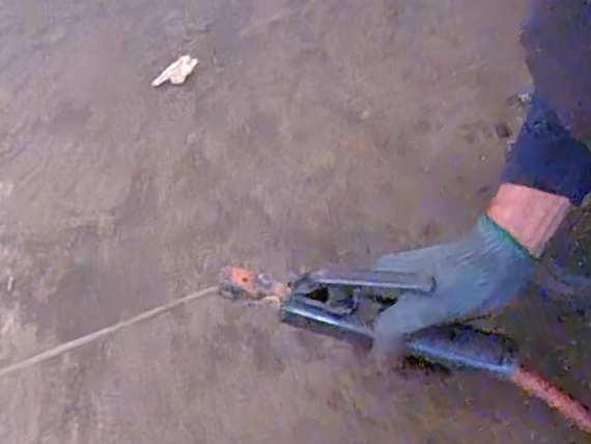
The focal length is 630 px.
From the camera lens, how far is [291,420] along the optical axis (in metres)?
0.546

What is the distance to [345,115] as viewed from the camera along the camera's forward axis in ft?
2.274

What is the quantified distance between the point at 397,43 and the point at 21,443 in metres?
0.571

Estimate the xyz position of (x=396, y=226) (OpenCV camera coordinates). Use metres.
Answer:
(0.101, 0.005, 0.631)

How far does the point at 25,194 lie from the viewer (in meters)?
0.658

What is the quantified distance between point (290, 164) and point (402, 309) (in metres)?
0.264

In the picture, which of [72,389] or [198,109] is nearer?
[72,389]

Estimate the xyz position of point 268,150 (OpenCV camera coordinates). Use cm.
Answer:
(-2.9, -7.6, 67.8)

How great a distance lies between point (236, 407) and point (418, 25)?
483 mm

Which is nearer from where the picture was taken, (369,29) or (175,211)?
(175,211)

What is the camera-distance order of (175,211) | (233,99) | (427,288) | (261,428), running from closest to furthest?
1. (427,288)
2. (261,428)
3. (175,211)
4. (233,99)

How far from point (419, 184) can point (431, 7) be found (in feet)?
0.826

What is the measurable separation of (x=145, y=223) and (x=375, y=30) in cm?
35.7

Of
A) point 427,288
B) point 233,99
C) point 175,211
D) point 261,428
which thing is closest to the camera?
point 427,288

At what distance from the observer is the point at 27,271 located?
0.614 m

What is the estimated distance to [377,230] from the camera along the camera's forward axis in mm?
632

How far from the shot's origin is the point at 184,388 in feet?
1.850

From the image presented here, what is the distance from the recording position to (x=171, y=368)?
571 millimetres

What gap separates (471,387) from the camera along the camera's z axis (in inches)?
20.87

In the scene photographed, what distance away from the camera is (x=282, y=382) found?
1.837 ft

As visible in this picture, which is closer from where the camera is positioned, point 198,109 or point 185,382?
point 185,382

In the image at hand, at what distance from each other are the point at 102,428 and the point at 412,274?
0.985ft

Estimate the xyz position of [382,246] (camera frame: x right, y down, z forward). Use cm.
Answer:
(8.5, 2.4, 62.4)
